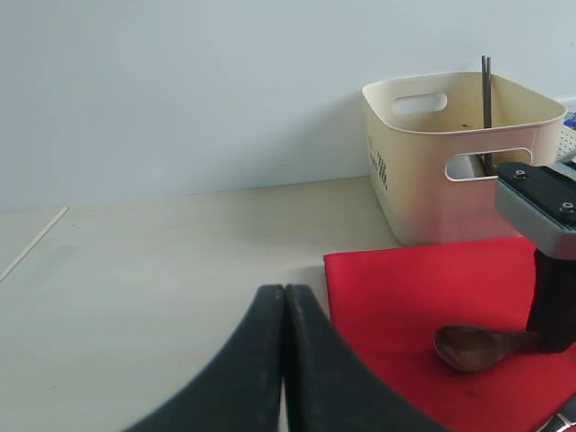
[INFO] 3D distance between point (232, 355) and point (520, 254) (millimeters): 435
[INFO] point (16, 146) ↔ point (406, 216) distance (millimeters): 540
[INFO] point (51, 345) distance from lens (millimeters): 429
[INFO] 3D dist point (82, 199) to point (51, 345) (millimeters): 309
